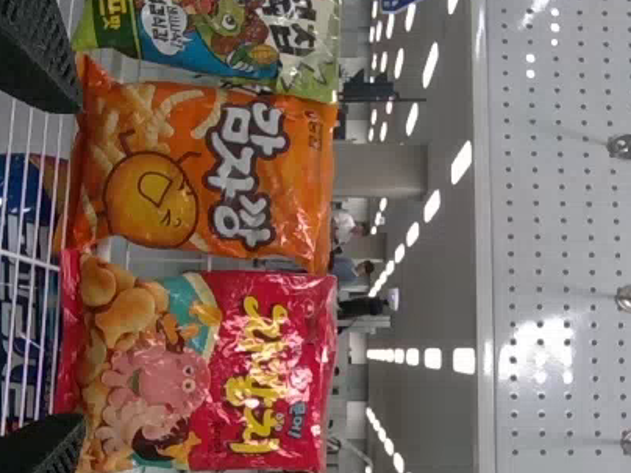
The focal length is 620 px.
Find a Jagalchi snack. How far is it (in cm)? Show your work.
Position in the image: (192, 372)
Edge pixels: (62, 362), (332, 374)
Apparent span = √((332 − 62)² + (374 − 362)²) = 270 px
Actual span ≈ 22.8 cm
Depth = focal length × actual span ÷ apparent span = 620 × 22.8 ÷ 270 = 52.4 cm
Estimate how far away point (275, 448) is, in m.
0.525
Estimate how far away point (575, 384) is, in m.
0.561
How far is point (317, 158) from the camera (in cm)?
54.9
